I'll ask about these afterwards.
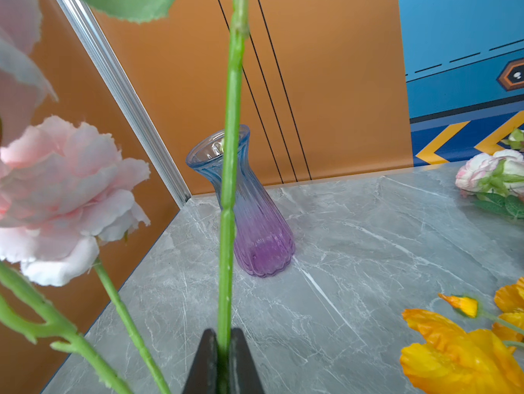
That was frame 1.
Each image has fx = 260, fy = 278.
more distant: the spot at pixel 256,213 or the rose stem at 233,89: spot at pixel 256,213
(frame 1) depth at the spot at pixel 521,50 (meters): 0.429
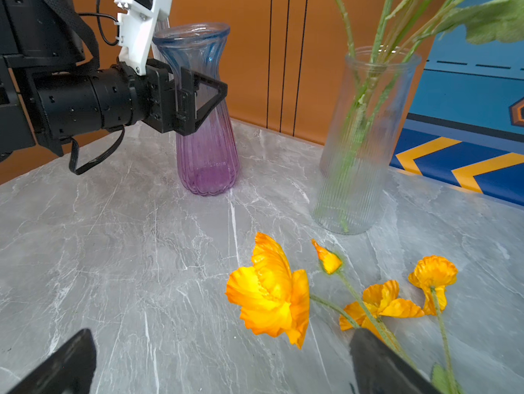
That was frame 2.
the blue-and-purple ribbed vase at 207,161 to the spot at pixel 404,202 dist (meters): 0.300
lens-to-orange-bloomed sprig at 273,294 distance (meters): 0.153
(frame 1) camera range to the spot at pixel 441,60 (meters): 0.457
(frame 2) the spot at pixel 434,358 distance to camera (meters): 0.265
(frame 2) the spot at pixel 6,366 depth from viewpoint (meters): 0.223
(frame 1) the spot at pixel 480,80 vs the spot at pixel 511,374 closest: spot at pixel 511,374
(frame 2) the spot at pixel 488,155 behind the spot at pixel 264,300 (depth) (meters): 0.291
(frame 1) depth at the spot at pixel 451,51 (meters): 0.448
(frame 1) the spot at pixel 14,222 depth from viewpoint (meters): 0.082
